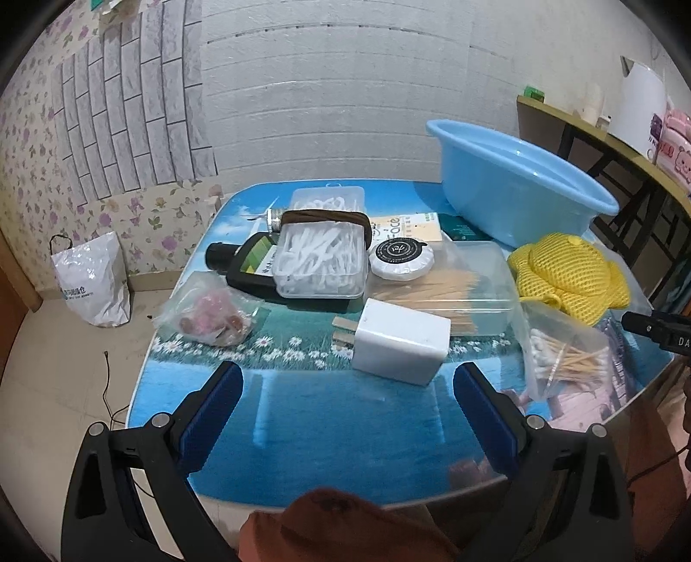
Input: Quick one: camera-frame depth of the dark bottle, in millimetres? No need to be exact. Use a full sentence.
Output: The dark bottle has a depth from the camera of 173 mm.
